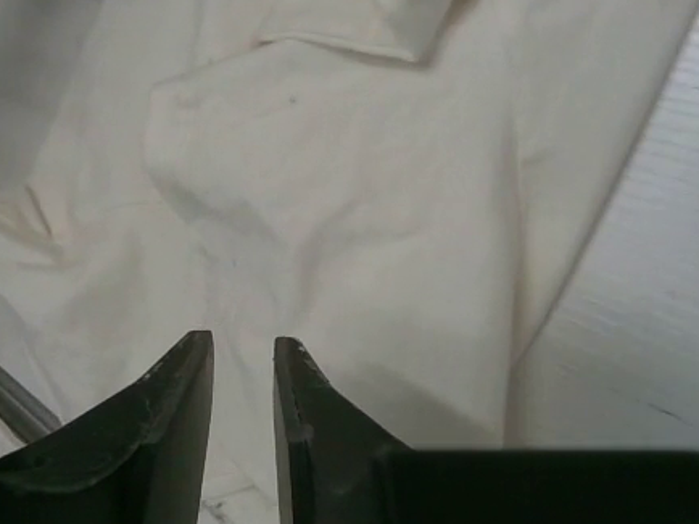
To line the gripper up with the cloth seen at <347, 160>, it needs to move three centimetres right.
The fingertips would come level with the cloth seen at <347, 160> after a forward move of eight centimetres.
